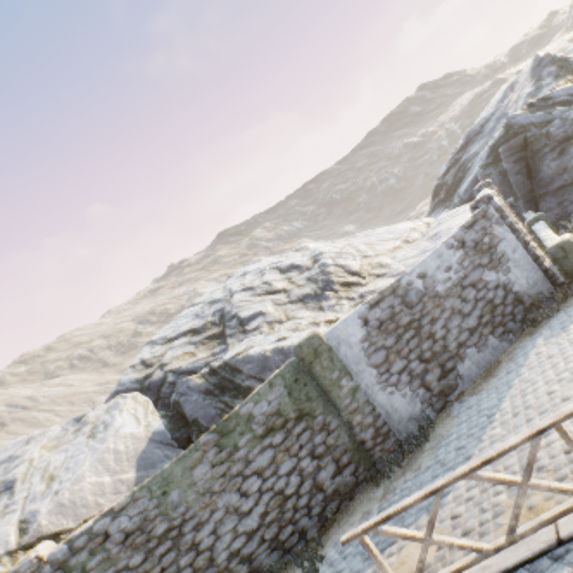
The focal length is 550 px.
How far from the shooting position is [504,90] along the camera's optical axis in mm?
29754

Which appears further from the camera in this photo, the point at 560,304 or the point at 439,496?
the point at 560,304

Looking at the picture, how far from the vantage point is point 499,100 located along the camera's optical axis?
2959cm

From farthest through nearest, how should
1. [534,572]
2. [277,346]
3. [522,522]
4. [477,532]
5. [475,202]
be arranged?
[277,346] → [475,202] → [477,532] → [522,522] → [534,572]

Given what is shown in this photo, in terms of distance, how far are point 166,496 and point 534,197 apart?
60.1 ft

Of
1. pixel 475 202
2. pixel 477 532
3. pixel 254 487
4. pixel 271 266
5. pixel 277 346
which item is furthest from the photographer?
pixel 271 266

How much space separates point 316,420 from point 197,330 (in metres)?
11.0

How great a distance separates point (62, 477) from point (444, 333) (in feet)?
30.8

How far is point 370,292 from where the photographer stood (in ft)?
62.3

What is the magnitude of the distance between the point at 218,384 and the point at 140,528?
4428 millimetres

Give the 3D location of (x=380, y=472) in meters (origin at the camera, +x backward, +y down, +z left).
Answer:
(-12.27, 3.86, -2.09)

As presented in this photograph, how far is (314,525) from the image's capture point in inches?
472

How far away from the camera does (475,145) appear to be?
29.9 metres

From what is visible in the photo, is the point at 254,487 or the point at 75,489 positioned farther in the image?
the point at 75,489

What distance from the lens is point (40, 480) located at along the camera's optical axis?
14.4 m

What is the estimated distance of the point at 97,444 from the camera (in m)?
15.0

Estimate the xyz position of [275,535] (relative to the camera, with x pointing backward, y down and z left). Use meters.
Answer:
(-11.84, 4.81, 0.11)

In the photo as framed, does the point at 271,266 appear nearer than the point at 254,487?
No

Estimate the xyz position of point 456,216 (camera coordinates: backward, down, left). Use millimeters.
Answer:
(-23349, -3126, -7541)

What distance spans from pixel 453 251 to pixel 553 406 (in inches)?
196

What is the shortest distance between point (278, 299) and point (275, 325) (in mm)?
2141

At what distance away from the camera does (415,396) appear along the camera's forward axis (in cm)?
1260

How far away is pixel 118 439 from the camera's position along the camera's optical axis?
1502 centimetres
